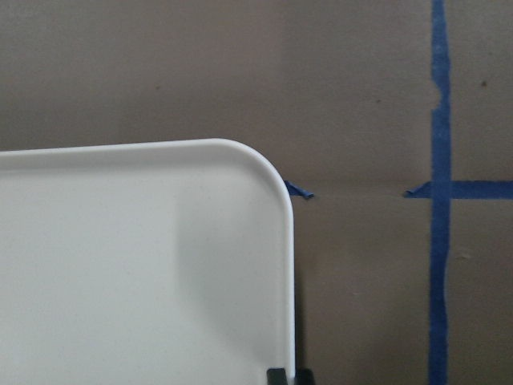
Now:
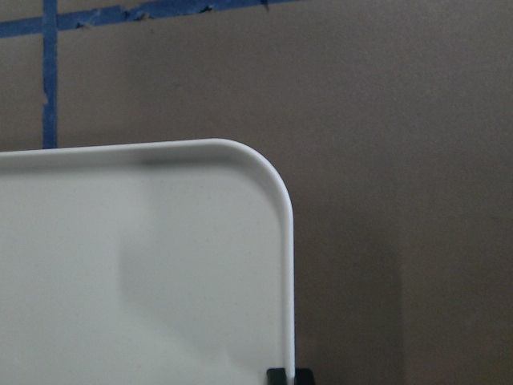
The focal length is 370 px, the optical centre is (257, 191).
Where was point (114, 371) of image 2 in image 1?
out of view
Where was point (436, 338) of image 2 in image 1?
out of view
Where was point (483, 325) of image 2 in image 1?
out of view
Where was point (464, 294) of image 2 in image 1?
out of view
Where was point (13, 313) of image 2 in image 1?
out of view
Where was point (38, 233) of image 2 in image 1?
out of view
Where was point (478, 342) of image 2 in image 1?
out of view
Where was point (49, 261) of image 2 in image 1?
out of view
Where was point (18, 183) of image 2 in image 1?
out of view
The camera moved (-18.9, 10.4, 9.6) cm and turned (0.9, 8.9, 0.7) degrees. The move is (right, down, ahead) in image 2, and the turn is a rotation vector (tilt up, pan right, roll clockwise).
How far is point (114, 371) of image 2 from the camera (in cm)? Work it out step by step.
Same point in image 1: out of view, so can't triangulate
Depth: about 17.1 cm
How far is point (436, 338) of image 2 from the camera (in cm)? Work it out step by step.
Same point in image 1: out of view, so can't triangulate
Depth: about 16.4 cm
